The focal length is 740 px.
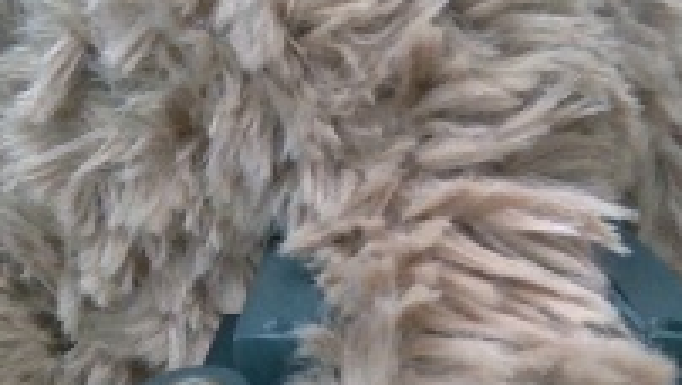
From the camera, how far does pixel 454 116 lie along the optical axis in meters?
0.080

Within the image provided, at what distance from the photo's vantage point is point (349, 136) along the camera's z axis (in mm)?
81

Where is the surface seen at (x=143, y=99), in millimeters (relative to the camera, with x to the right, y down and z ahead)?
(-23, -11, 88)

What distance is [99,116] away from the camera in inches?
3.58

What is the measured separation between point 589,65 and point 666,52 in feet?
0.036

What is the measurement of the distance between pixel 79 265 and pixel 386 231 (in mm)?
40

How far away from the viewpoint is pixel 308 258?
8.1cm

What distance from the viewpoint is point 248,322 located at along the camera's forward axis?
75mm

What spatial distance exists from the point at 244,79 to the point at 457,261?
0.103ft

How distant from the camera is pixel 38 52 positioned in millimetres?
93

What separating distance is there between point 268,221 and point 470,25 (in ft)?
0.103

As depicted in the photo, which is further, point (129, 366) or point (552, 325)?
point (129, 366)

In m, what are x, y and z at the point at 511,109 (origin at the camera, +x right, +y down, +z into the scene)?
(0.019, -0.009, 0.079)

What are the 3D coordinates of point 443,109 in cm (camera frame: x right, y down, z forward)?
(1.1, -0.9, 8.0)

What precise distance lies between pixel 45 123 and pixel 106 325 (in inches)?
1.04

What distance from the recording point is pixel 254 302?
7.7 cm

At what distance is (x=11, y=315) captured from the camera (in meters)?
0.097

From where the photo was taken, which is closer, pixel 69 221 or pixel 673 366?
pixel 673 366

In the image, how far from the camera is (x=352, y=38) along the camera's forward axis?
80mm
